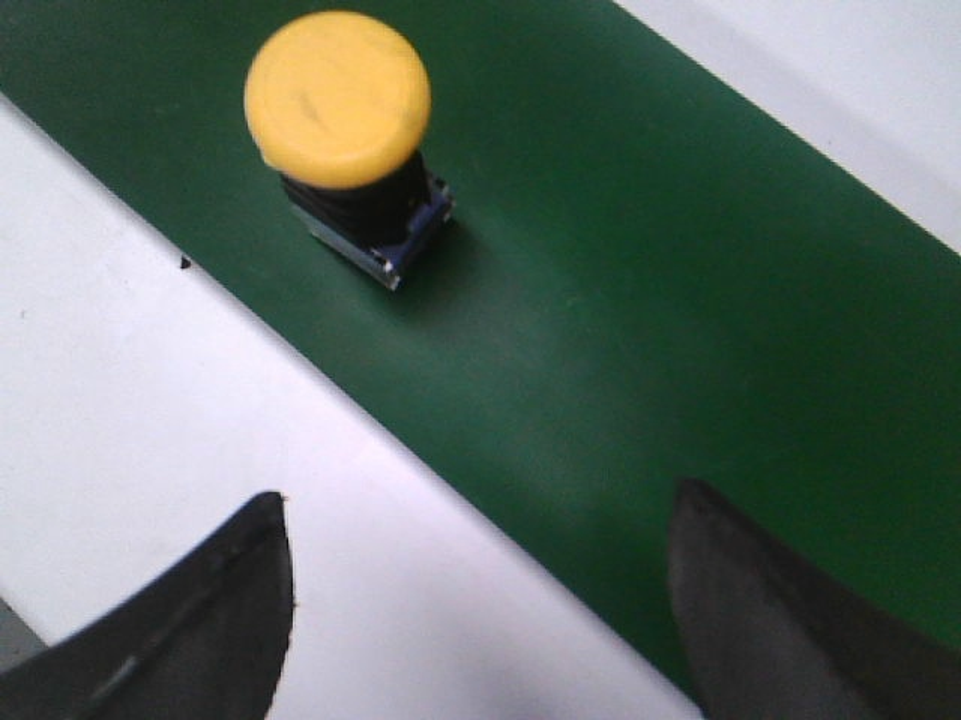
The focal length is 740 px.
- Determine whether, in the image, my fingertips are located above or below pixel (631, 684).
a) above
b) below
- a
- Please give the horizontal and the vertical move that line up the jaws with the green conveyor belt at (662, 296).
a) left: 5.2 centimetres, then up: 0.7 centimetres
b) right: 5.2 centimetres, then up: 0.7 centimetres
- b
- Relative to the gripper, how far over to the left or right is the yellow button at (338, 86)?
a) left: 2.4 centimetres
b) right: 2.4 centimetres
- a
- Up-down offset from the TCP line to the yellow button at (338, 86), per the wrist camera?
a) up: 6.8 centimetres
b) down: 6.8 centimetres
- a
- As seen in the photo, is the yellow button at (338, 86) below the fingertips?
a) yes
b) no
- b
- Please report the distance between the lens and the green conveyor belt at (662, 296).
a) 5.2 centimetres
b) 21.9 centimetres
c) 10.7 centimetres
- b
